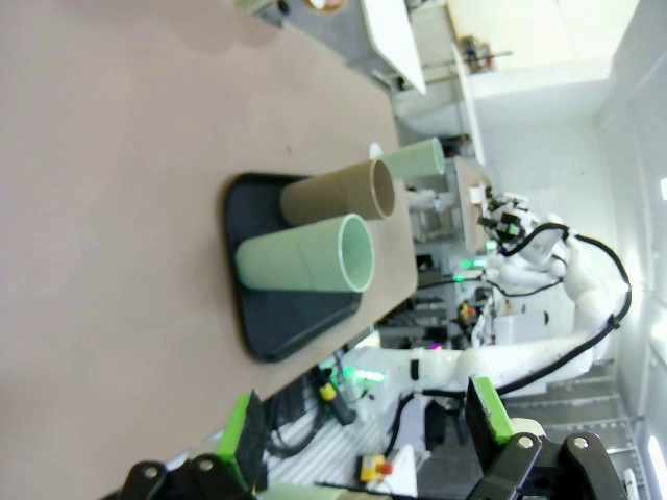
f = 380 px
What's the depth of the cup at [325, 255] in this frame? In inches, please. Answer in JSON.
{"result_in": 15.4}
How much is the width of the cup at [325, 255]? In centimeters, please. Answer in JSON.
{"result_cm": 7.4}
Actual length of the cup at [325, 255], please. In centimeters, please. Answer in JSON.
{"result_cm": 16.9}
